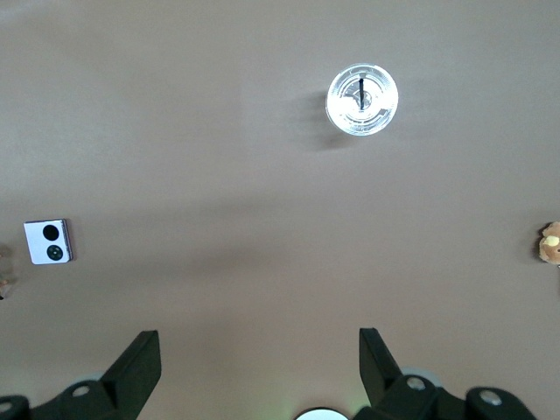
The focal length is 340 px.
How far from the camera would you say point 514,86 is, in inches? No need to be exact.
about 23 in
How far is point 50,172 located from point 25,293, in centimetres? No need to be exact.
about 26 cm
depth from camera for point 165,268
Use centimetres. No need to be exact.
about 67 cm
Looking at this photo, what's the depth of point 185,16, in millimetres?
about 582 mm
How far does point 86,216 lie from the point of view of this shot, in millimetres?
about 652 mm
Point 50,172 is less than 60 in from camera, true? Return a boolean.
true
